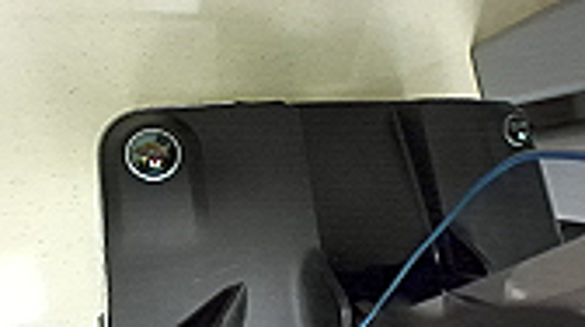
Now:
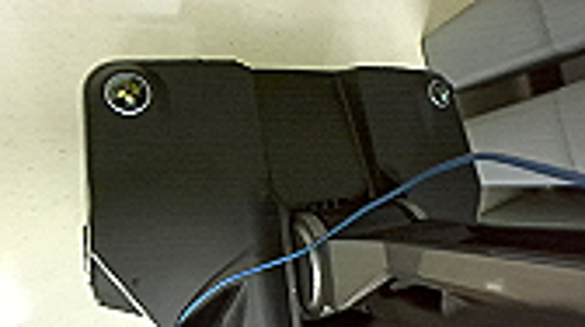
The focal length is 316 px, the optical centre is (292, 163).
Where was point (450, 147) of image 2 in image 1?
[528, 197]
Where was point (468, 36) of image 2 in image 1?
[532, 48]
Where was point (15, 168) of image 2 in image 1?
[24, 209]
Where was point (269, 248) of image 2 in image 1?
out of view
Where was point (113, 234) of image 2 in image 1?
out of view
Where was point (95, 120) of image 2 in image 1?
[112, 187]
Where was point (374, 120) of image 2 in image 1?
[441, 167]
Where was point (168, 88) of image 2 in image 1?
[200, 141]
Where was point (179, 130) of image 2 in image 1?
[213, 194]
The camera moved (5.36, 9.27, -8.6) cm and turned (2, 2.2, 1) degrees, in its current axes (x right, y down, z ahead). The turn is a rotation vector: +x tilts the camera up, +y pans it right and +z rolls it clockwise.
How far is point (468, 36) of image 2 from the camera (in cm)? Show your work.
Match in image 1: (532, 48)
Lens distortion: small
Corrected for the turn = (532, 48) rotated by (-2, -2.2, -1) degrees = (509, 59)
Shift in x = 509 - 468 = 41 px
Pixels from centre = 509 - 292 = 217 px
Depth = (focal length · move right - pixels from centre · move ahead) / shift = (316 · 5.36 - 217 · (-8.6)) / 41 = (1693.76 - (-1866.2)) / 41 = 3559.96 / 41 = 86.8 cm
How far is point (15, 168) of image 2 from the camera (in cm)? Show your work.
Match in image 1: (24, 209)
Lens distortion: small
Corrected for the turn = (24, 209) rotated by (-2, -2.2, -1) degrees = (2, 227)
Shift in y = 227 - 168 = 59 px
Pixels from centre = 227 - 163 = 64 px
Depth = (focal length · move down - pixels from centre · move ahead) / shift = (316 · 9.27 - 64 · (-8.6)) / 59 = (2929.32 - (-550.4)) / 59 = 3479.72 / 59 = 59.0 cm
